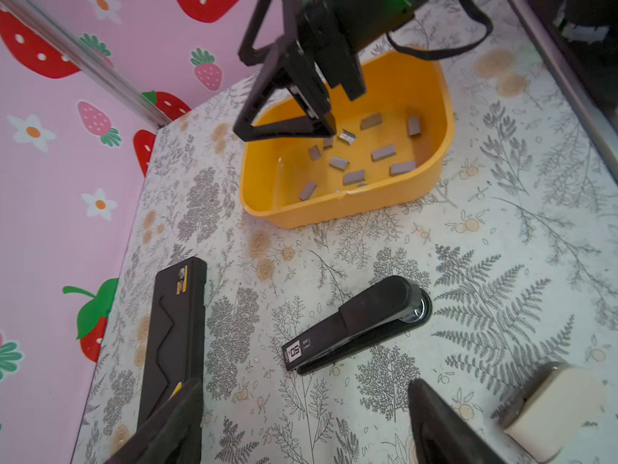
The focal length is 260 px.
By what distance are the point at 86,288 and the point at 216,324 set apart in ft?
1.06

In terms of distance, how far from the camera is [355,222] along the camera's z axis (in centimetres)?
31.7

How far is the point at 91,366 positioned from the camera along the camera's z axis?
0.47 meters

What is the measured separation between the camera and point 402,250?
27.9cm

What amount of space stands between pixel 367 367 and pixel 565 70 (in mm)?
341

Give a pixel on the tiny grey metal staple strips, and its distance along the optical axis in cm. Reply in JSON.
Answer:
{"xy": [383, 153], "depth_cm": 32.4}

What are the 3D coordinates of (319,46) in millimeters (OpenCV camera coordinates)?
(6, -109, 168)

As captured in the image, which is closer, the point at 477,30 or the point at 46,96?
the point at 477,30

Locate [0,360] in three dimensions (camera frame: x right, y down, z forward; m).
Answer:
(-0.457, 0.177, 0.373)

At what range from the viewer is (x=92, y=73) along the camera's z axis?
58.7 centimetres

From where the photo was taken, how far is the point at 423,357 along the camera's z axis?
0.23 metres

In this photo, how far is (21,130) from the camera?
463 millimetres

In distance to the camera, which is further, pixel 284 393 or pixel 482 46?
pixel 482 46

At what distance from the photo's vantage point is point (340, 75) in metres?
0.18

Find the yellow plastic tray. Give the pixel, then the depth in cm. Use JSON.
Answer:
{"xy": [348, 203], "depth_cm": 27.8}

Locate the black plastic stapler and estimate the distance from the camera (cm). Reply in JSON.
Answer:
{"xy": [361, 321], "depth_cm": 21.5}

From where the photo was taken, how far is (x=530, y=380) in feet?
0.65

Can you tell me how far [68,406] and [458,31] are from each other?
799 mm

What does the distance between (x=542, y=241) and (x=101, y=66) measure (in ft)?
2.74

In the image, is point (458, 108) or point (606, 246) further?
point (458, 108)
